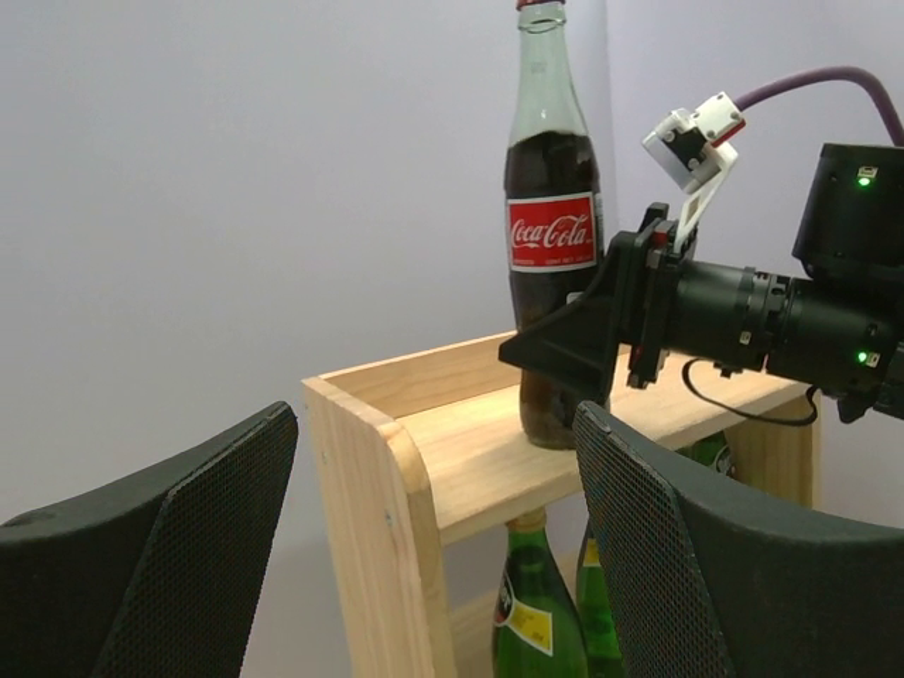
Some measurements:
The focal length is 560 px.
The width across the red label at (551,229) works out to 5.1 centimetres.
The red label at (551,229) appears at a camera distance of 31.6 centimetres.
